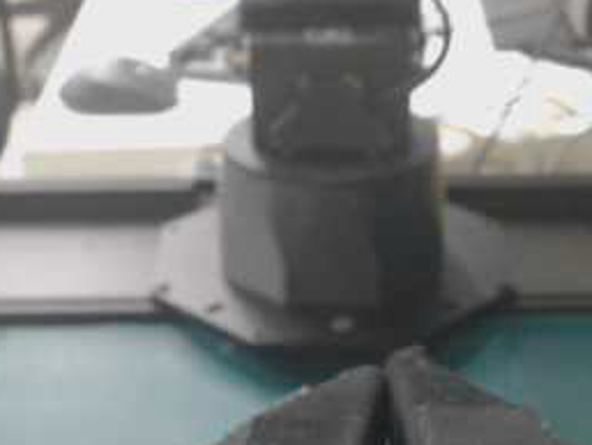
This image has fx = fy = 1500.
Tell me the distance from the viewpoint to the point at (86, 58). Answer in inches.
That's 48.2 inches.
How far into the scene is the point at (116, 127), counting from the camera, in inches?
That's 44.8 inches.
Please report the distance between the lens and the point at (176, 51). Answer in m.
It's 1.232 metres away.
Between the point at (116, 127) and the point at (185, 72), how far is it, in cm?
About 10.9 centimetres.
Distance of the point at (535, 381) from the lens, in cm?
Approximately 74.1 centimetres.
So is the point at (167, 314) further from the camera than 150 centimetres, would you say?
no
